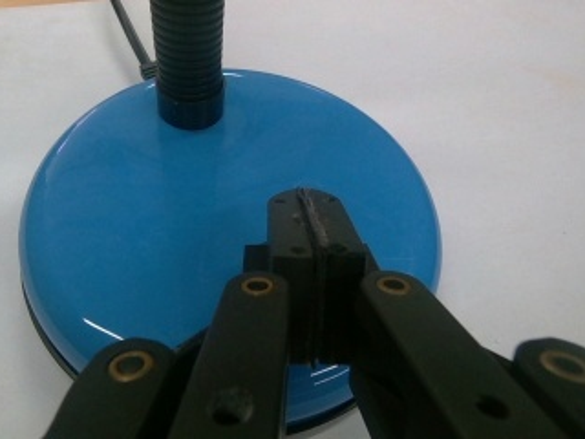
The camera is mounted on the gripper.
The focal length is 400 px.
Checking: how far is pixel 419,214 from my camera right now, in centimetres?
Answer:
It's 13.3 cm away.
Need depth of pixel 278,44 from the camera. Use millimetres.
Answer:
225 mm.
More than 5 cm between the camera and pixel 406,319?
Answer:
Yes.
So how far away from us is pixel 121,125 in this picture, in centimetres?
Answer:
13.5 cm or so.
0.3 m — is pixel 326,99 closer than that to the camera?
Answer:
Yes.
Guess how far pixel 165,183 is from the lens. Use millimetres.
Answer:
Estimated at 123 mm.
